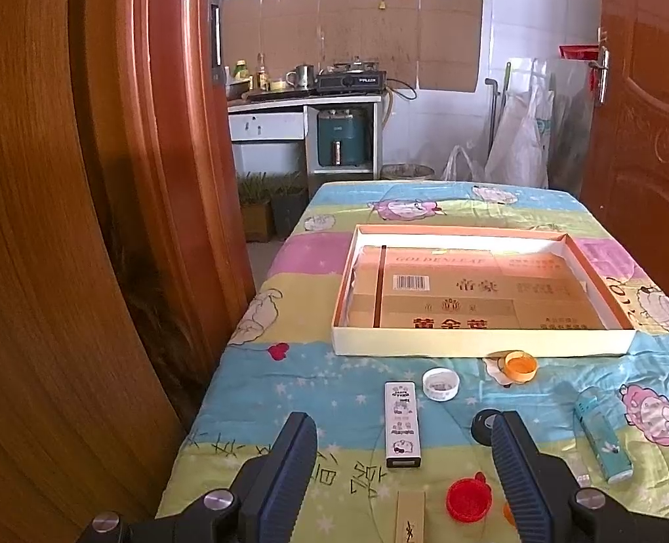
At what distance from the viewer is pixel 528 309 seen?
0.401 m

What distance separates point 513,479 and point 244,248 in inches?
16.39

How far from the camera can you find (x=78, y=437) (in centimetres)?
20.4

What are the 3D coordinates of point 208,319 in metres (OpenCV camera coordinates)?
(-0.126, 0.044, 0.384)

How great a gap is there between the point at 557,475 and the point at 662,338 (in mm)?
415

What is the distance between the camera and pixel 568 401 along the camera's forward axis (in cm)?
28.9

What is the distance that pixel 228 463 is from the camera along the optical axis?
27.2 cm

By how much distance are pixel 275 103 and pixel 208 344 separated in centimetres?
160.0

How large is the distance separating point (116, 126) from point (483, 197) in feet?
2.132

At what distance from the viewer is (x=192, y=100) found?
0.323m

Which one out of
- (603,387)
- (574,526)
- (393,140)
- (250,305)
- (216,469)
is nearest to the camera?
(574,526)

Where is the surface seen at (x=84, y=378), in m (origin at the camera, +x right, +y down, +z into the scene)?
(-0.164, 0.061, 0.217)

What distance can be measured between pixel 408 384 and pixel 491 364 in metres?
0.085

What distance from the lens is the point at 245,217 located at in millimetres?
2093

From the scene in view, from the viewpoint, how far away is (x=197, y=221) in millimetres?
361

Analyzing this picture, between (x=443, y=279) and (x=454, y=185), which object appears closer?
(x=443, y=279)

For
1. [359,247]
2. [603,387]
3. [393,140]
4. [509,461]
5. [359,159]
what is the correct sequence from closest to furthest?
[509,461] < [603,387] < [359,247] < [359,159] < [393,140]

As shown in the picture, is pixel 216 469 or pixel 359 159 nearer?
pixel 216 469

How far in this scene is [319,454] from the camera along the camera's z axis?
0.276 m

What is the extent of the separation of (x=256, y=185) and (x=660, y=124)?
1919mm

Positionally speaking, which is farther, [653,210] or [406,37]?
[406,37]

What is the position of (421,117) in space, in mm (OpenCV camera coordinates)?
(456, -879, 2117)

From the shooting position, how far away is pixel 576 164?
4.959 feet
